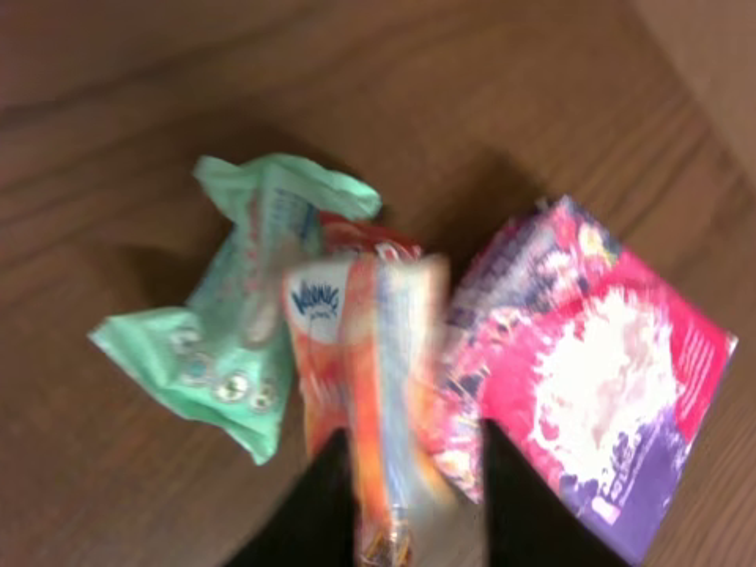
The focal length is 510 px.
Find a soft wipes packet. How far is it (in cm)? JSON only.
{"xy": [203, 352], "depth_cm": 18.7}
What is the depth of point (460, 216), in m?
0.276
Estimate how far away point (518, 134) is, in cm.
29.5
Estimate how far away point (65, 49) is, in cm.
23.2
